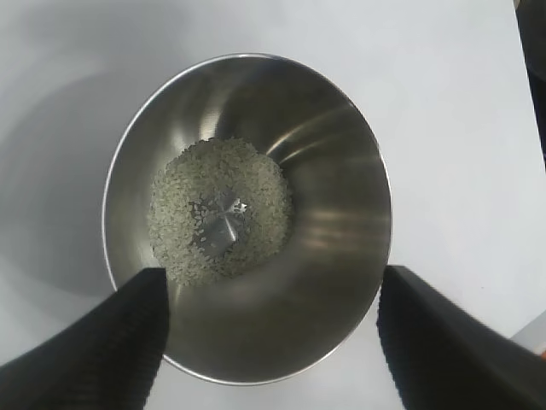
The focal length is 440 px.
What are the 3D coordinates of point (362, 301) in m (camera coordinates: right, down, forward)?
(0.062, 0.081, 0.330)

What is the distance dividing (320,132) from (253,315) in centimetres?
15.6

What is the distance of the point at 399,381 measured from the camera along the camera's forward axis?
109 mm

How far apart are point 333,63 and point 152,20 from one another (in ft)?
0.567

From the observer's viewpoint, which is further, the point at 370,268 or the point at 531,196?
the point at 531,196

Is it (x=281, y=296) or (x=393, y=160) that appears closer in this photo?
(x=281, y=296)

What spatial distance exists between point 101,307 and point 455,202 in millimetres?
479

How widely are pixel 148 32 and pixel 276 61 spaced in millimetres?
127

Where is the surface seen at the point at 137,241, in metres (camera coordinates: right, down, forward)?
(-0.109, 0.037, 0.342)

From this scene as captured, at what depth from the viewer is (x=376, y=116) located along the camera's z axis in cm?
45.4

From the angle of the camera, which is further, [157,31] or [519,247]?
[519,247]

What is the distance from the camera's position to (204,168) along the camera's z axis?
0.378 m

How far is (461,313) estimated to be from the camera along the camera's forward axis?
9.3 cm

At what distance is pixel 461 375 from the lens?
0.076 meters

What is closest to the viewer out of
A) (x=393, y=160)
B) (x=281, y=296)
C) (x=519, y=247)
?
(x=281, y=296)

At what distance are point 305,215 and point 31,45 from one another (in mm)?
251

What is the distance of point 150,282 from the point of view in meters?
0.107

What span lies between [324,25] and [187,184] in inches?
8.11

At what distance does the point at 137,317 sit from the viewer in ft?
0.322

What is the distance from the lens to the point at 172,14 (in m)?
0.373

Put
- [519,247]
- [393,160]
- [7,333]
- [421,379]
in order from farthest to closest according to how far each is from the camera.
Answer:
[519,247] → [393,160] → [7,333] → [421,379]

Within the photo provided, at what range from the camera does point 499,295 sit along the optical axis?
0.546m

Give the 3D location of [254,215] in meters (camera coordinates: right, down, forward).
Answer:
(-0.022, 0.020, 0.399)
